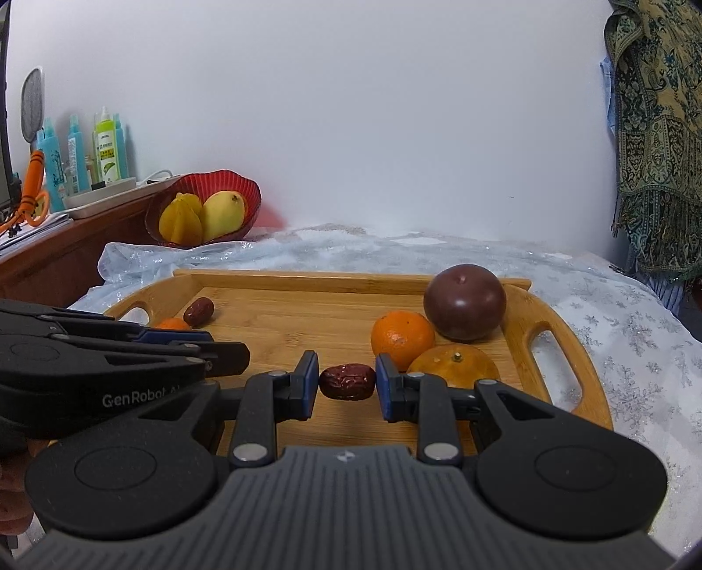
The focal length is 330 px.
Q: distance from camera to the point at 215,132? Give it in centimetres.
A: The camera is 60.9 centimetres from the point at 215,132.
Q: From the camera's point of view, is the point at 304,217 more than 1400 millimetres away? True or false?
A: False
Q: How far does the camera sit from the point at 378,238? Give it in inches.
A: Approximately 21.3 inches.
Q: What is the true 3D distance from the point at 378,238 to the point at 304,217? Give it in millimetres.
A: About 186 millimetres, straight-line.
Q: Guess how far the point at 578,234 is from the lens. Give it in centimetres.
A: Estimated at 53.2 centimetres.
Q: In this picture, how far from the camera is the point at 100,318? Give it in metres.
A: Close to 0.140 metres.
